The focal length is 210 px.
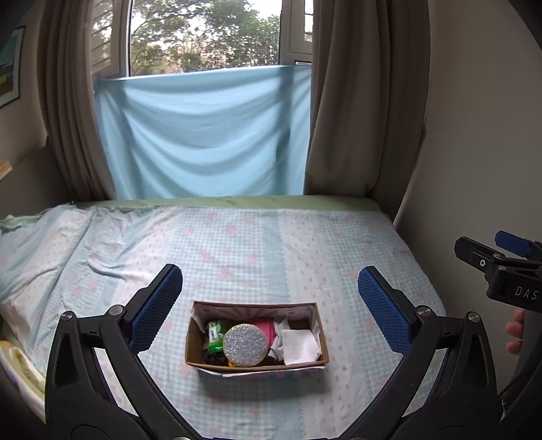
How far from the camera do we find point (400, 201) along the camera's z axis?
1004mm

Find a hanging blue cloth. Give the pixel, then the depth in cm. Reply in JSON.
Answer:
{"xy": [207, 135], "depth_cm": 103.7}

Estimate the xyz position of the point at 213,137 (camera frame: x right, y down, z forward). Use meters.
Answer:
(-0.313, -0.374, 1.045)

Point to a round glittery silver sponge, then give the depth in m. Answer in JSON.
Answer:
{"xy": [246, 344], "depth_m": 0.402}

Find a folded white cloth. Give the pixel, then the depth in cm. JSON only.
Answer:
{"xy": [300, 345], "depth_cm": 43.2}

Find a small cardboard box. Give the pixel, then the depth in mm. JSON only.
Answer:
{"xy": [190, 342], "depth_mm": 385}

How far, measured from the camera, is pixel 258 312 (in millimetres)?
490

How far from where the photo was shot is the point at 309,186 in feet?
3.492

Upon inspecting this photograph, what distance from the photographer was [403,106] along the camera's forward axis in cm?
75.7

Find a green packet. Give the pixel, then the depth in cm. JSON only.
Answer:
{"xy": [214, 335], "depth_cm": 42.8}

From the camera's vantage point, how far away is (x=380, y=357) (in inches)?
16.13

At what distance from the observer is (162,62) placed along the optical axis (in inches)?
31.09

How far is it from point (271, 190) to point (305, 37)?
0.905 metres

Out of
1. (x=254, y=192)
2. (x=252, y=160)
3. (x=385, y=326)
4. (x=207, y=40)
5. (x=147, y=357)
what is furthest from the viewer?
(x=254, y=192)

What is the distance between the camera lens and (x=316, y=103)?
0.816 metres

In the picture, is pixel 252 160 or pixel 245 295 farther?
pixel 252 160

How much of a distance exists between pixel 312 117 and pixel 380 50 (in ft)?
1.515

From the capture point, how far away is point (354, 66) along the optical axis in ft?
2.184

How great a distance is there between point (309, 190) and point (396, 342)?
1033 mm

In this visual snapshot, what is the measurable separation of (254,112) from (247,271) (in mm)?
767

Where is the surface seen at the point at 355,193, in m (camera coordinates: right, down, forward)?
(0.441, -0.075, 1.039)

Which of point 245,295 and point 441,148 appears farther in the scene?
point 441,148

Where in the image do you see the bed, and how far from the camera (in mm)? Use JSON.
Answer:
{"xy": [237, 244], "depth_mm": 766}
